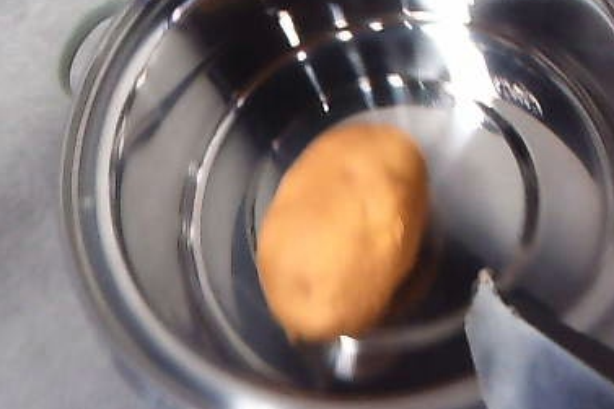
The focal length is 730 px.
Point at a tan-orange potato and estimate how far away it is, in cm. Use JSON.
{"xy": [347, 230], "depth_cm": 27.9}
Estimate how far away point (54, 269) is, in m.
0.449
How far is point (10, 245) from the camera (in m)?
0.470
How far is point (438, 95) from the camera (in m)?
0.351
